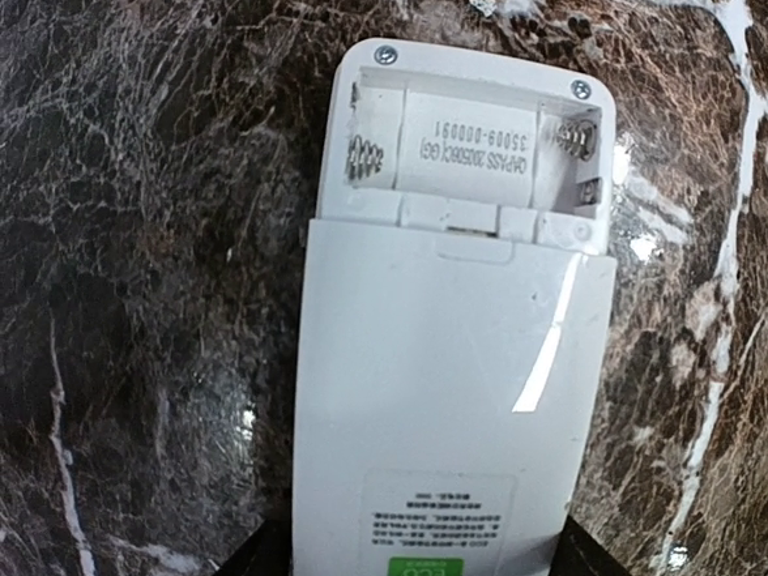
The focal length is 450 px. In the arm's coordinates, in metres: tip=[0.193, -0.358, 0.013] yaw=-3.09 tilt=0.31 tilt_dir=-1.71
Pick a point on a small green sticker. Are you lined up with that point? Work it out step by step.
Small green sticker: at (405, 570)
Spot straight below the gripper: (417, 542)
Error right in the image ≈ -0.004 m
Error up in the image ≈ 0.004 m
Image right, in the arm's axes = (cos(yaw), sin(yaw)) = (cos(-3.09), sin(-3.09)) = (-0.999, -0.052)
Image up, in the arm's axes = (-sin(yaw), cos(yaw)) = (0.052, -0.999)
Move = error right × image right + error up × image up = -0.004 × (-0.999, -0.052) + 0.004 × (0.052, -0.999) = (0.004, -0.004) m
Goal = tip + move = (0.193, -0.358) + (0.004, -0.004) = (0.197, -0.362) m
Distance to move = √(0.004² + (-0.004)²) = 0.006 m
Lined up (within 0.02 m)? 0.006 < 0.02, so yes
